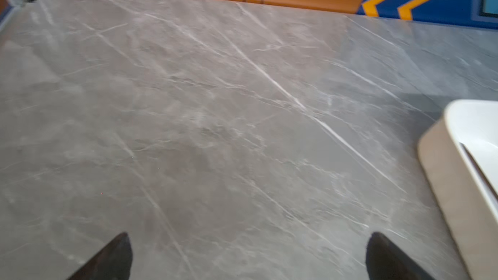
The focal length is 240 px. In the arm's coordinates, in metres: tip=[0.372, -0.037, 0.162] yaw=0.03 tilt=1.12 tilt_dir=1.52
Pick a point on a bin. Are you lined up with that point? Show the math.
Bin: pixel (456, 196)
Going straight down, the gripper lands at: (228, 279)
Error right in the image ≈ 0.229 m
Error up in the image ≈ 0.066 m
Image right, in the arm's axes = (cos(yaw), sin(yaw)) = (cos(0.03), sin(0.03)) = (1.000, 0.030)
Image up, in the arm's axes = (-sin(yaw), cos(yaw)) = (-0.030, 1.000)
Move = error right × image right + error up × image up = 0.229 × (1.000, 0.030) + 0.066 × (-0.030, 1.000) = (0.227, 0.073) m
Goal = tip + move = (0.372, -0.037) + (0.227, 0.073) = (0.599, 0.036) m
Length of the move = √(0.227² + 0.073²) = 0.238 m
Lined up (within 0.02 m)? 0.238 ≥ 0.02, so no
